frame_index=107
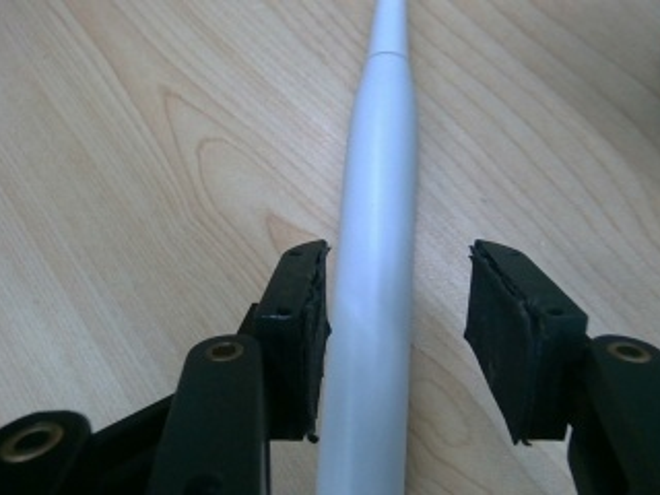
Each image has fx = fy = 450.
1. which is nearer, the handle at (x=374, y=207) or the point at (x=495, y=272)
The point at (x=495, y=272), it seems.
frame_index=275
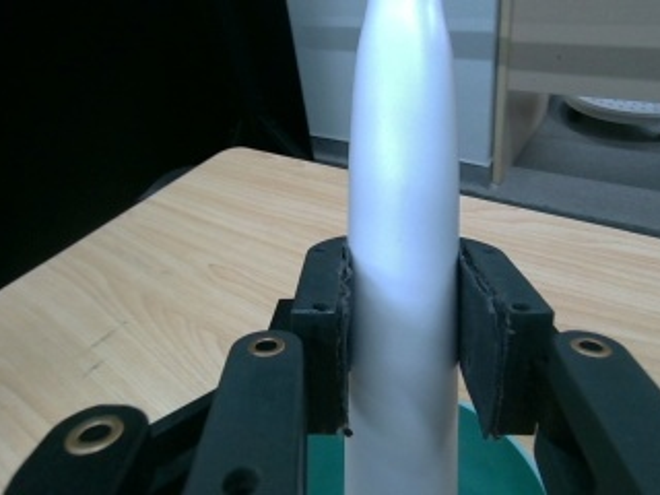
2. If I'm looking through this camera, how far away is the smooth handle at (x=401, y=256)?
Somewhere near 4 inches.
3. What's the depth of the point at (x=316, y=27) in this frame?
Its depth is about 52 inches.
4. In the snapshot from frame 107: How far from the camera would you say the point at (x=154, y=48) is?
Approximately 8 inches.
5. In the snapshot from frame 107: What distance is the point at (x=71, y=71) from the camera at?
Its depth is about 8 inches.
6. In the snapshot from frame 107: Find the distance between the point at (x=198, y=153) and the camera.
Approximately 7 inches.
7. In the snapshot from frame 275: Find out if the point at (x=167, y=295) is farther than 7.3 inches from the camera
yes
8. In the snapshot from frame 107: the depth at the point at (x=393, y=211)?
Looks like 5 inches.
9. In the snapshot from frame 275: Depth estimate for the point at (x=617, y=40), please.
38 inches, roughly.
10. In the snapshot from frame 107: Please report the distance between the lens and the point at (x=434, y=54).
The point at (x=434, y=54) sits about 7 inches away.
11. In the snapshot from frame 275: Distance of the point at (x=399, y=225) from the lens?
About 4 inches.
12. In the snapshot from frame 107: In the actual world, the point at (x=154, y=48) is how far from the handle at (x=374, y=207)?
5 inches or so.
